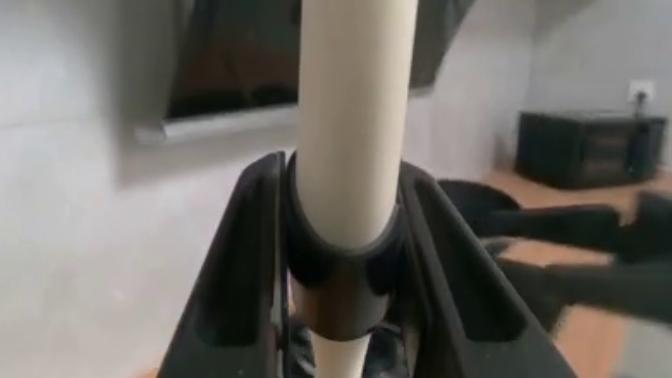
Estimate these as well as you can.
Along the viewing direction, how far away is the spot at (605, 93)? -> 1.894m
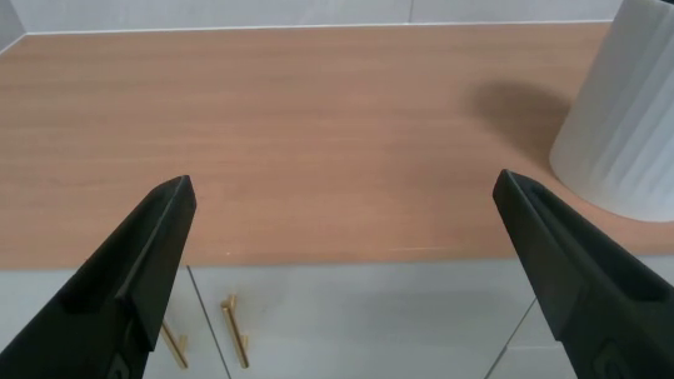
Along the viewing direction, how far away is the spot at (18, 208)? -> 0.388m
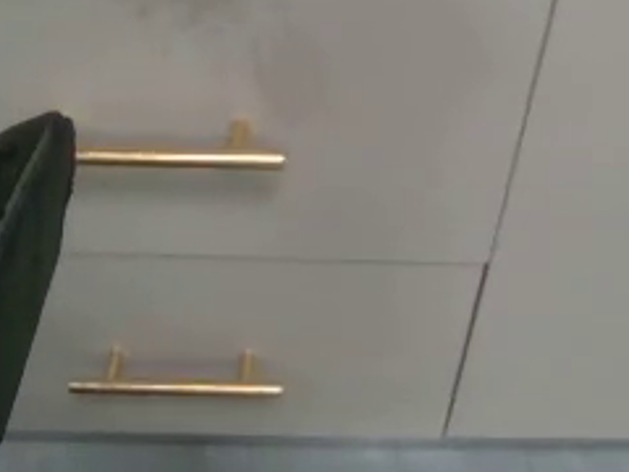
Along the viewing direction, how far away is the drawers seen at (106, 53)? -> 0.420m
